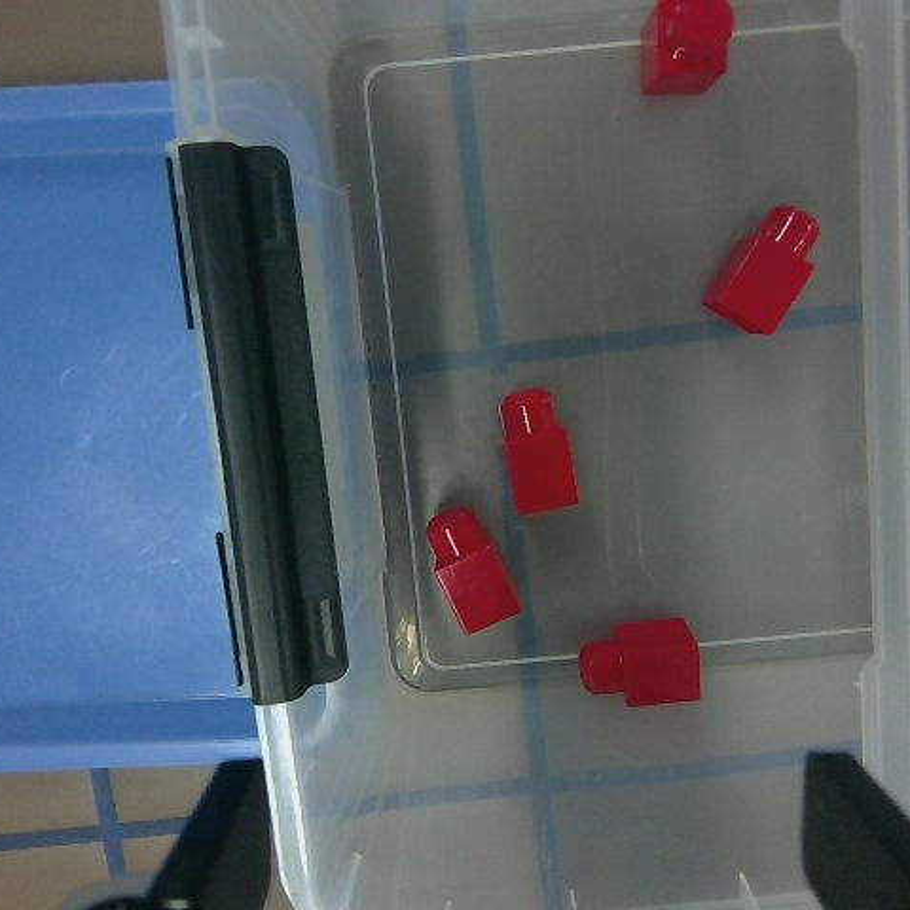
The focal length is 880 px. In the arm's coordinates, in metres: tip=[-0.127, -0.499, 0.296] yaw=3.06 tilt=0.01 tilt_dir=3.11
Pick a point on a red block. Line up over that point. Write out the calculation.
Red block: at (763, 279)
Where the gripper would land: (484, 506)
Offset right in the image ≈ 0.128 m
Offset up in the image ≈ 0.109 m
Image right, in the arm's axes = (cos(yaw), sin(yaw)) = (cos(3.06), sin(3.06)) = (-0.997, 0.082)
Image up, in the arm's axes = (-sin(yaw), cos(yaw)) = (-0.082, -0.997)
Move = offset right · image right + offset up · image up = 0.128 · (-0.997, 0.082) + 0.109 · (-0.082, -0.997) = (-0.137, -0.098) m
Target = tip + move = (-0.127, -0.499) + (-0.137, -0.098) = (-0.264, -0.597) m
Distance to move = √((-0.137)² + (-0.098)²) = 0.168 m
Already lined up (within 0.02 m)? 0.168 ≥ 0.02, so no
